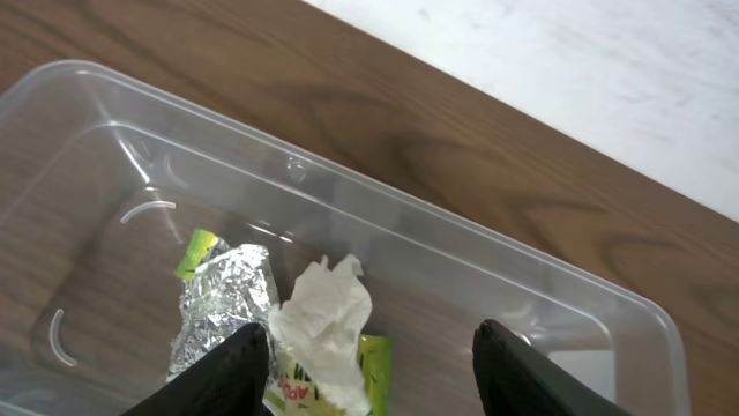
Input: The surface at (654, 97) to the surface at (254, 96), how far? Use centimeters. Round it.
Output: 32 cm
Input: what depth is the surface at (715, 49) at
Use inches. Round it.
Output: 10 in
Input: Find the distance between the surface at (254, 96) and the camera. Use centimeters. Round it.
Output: 29 cm
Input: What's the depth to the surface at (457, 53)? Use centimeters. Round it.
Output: 33 cm
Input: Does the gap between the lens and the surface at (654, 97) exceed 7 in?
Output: Yes
